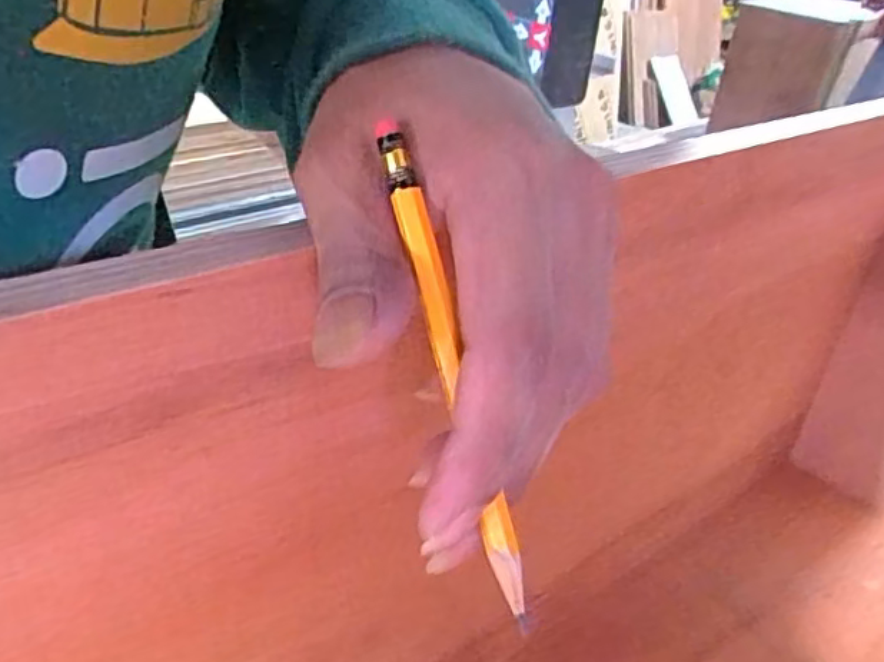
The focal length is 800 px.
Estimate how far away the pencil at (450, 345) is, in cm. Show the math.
Opposite edges: (391, 127), (524, 624)
Physical span across the line of sight: about 12.4 cm
Apparent span = sqrt((524 - 391)^2 + (624 - 127)^2) = 514 px
Distance = focal length * physical span / apparent span = 800 * 12.4 / 514 = 19.3 cm
